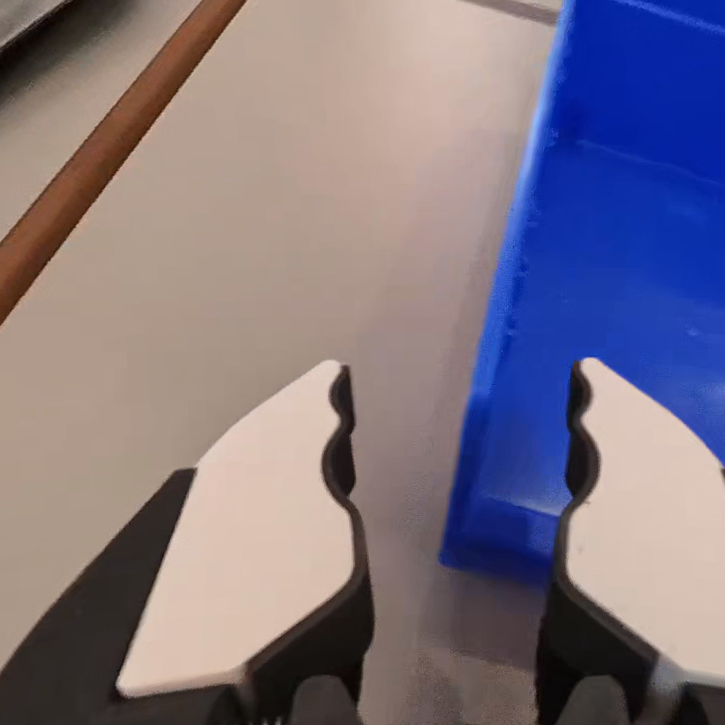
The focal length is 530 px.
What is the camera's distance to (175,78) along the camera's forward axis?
0.358 metres

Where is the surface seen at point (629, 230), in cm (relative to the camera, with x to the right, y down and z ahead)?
(15.3, -7.4, 28.2)

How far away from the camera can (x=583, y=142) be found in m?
0.322

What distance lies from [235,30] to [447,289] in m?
0.236

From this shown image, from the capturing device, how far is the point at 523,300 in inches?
9.87

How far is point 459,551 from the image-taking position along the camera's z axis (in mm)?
146

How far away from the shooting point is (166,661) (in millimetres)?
65

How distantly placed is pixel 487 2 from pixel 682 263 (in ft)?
0.913

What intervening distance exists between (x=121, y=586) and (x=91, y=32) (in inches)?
15.12

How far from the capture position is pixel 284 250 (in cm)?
26.8

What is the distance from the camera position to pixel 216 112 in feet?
1.066

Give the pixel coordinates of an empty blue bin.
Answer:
(525, 318)

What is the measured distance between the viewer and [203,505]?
0.288 ft

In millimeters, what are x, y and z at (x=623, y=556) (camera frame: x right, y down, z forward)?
(37, 27, 67)
